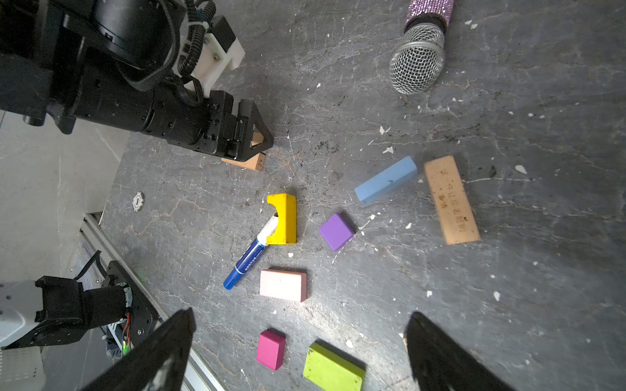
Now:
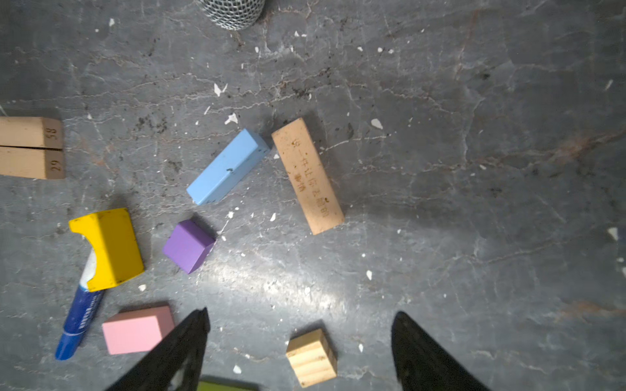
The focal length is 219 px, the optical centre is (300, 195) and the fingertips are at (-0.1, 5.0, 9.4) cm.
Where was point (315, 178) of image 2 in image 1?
[457, 200]
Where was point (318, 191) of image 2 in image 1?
[458, 211]
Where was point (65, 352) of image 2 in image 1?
[230, 283]
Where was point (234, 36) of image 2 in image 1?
[403, 98]
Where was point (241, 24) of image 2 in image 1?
[415, 91]
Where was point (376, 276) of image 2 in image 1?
[504, 299]
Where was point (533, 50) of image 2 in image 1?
out of view
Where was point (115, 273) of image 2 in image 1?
[286, 235]
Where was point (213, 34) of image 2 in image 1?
[387, 95]
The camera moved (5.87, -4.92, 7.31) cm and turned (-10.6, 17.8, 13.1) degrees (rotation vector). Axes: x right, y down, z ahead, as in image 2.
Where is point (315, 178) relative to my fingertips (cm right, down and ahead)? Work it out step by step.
Match in image 1: (457, 200)
Lens distortion: small
Without the rotation = (457, 200) rotated by (10.6, -17.8, -13.1) degrees = (367, 137)
Shift in x = 367 - 315 = 52 px
Pixels from centre = 367 - 300 = 67 px
Depth = (focal length · move right - pixels from centre · move ahead) / shift = (219 · 5.87 - 67 · 7.31) / 52 = (1285.53 - 489.77) / 52 = 795.76 / 52 = 15.3 cm
Right of the camera = (x - centre x) · depth / focal length = (315 - 300) · 15.3 / 219 = 1.0 cm
Down from the camera = (y - centre y) · depth / focal length = (178 - 195) · 15.3 / 219 = -1.2 cm
From the fingertips = (right, down, depth) - fingertips = (1.0, -1.2, 15.3) - (-0.1, 5.0, 9.4) = (1.1, -6.2, 5.9) cm
Would the fingertips close on that exact spot? no
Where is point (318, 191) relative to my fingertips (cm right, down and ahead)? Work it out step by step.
Match in image 1: (458, 211)
Lens distortion: small
Without the rotation = (458, 211) rotated by (10.6, -17.8, -13.1) degrees = (368, 147)
Shift in x = 368 - 318 = 50 px
Pixels from centre = 368 - 300 = 68 px
Depth = (focal length · move right - pixels from centre · move ahead) / shift = (219 · 5.87 - 68 · 7.31) / 50 = (1285.53 - 497.08) / 50 = 788.45 / 50 = 15.8 cm
Right of the camera = (x - centre x) · depth / focal length = (318 - 300) · 15.8 / 219 = 1.3 cm
Down from the camera = (y - centre y) · depth / focal length = (191 - 195) · 15.8 / 219 = -0.3 cm
From the fingertips = (right, down, depth) - fingertips = (1.3, -0.3, 15.8) - (-0.1, 5.0, 9.4) = (1.4, -5.3, 6.4) cm
Would the fingertips close on that exact spot? no
